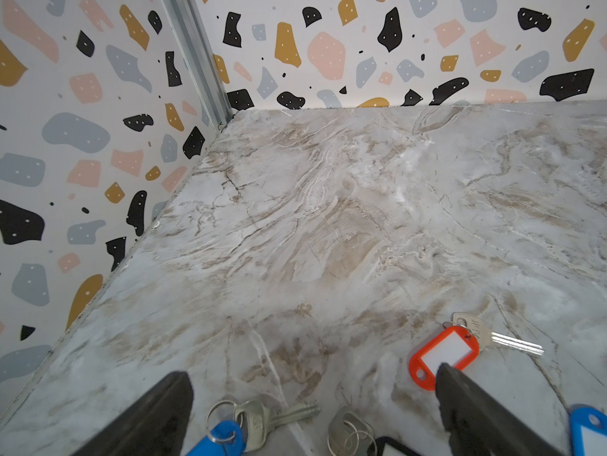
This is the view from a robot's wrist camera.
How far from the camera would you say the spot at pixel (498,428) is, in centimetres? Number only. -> 6.0
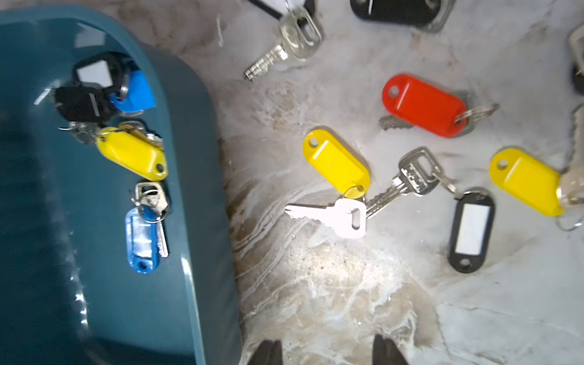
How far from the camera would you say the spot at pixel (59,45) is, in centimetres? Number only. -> 19.8
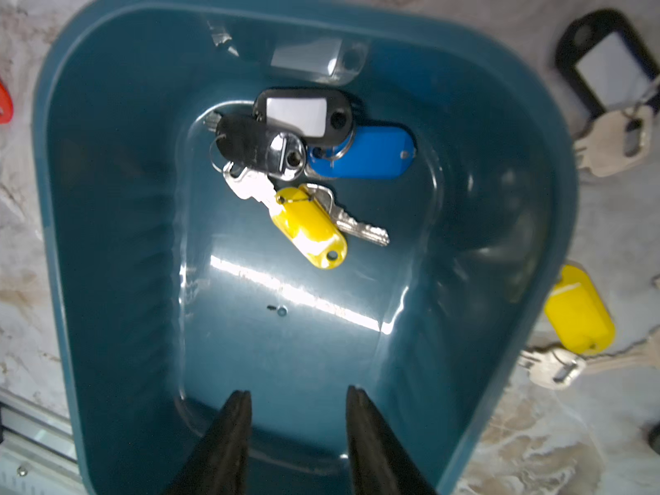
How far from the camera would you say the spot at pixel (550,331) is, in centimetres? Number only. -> 16.1
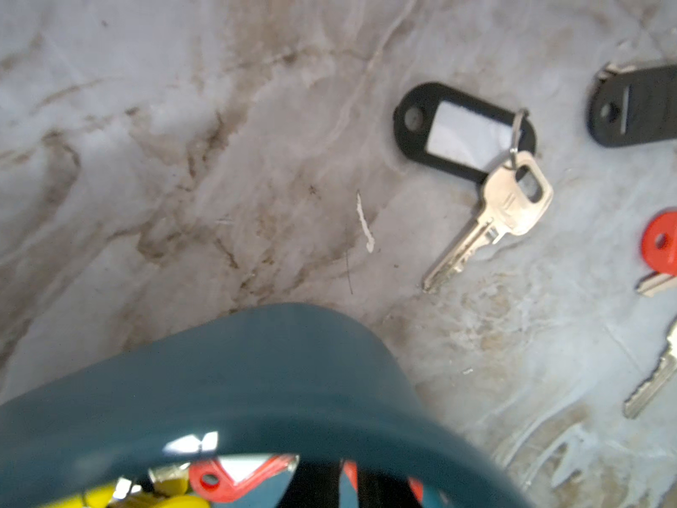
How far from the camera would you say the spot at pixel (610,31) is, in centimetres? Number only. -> 8.9
